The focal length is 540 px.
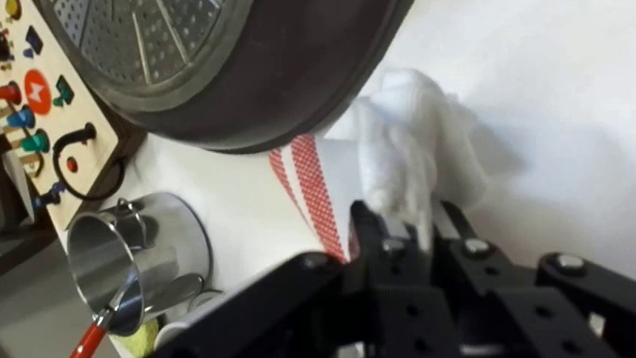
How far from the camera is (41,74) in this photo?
44.4 centimetres

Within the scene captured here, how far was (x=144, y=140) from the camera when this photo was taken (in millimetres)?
438

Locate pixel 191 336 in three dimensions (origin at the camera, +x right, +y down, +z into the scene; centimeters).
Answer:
(-2.2, 2.8, 9.6)

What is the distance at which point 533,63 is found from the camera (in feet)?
0.790

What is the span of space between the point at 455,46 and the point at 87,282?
1.097ft

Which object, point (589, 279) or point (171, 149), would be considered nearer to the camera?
point (589, 279)

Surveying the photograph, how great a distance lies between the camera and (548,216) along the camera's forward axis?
248 mm

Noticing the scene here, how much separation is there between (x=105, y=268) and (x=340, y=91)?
10.08 inches

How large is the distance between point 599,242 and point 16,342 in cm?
160.9

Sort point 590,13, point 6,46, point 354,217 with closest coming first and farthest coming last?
point 354,217 → point 590,13 → point 6,46

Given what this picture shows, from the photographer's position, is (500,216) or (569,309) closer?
(569,309)

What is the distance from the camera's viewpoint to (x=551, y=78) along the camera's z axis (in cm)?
23.7

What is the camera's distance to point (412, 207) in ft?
0.493

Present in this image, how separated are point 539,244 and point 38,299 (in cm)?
161.1

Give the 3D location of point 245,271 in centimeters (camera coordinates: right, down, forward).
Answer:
(-5.4, 6.9, 40.5)

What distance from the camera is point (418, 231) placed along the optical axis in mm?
146

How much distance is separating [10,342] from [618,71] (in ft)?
5.410

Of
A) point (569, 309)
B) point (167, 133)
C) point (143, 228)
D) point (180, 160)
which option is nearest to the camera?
point (569, 309)

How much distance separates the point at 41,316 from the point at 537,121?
1607mm

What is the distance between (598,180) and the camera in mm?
235

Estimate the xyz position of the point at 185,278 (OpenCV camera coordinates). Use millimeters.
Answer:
(-98, 74, 400)

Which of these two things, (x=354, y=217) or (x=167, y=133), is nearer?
(x=354, y=217)

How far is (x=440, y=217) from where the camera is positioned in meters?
0.150
